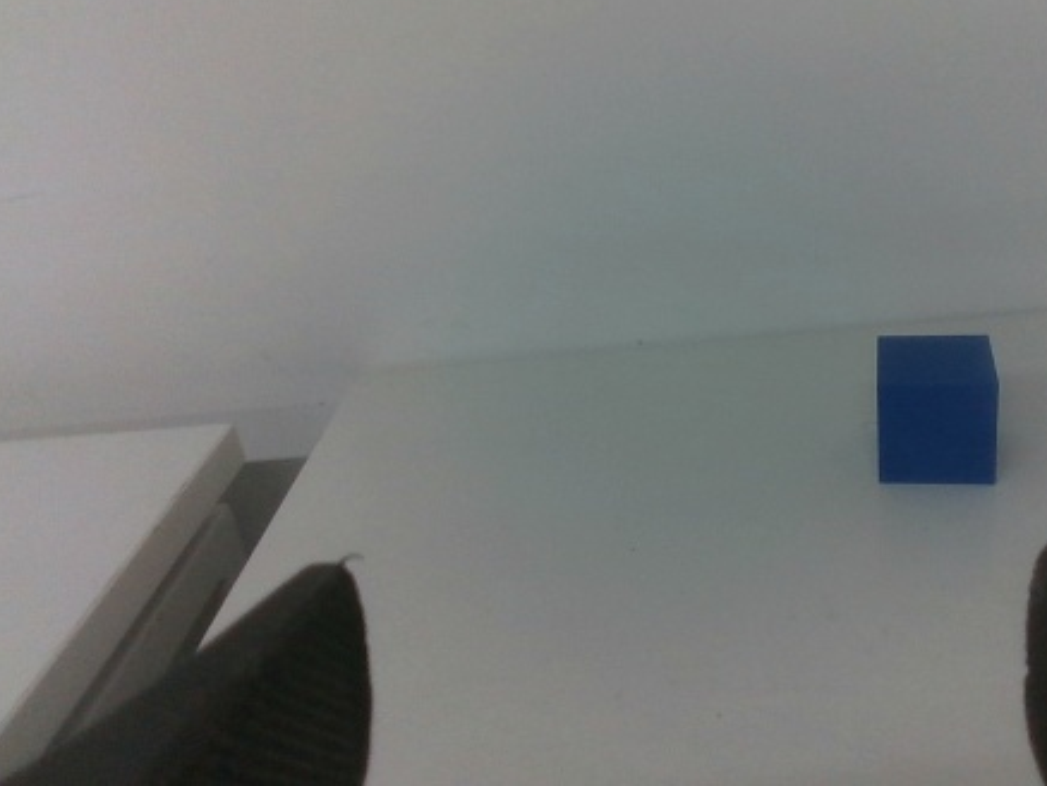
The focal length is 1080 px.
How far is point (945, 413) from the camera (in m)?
0.471
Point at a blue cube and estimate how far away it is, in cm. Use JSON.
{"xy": [937, 408], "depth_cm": 47.1}
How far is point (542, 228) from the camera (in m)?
0.637
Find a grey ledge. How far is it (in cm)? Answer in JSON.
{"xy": [85, 549], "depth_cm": 51.3}
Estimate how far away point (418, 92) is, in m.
0.605
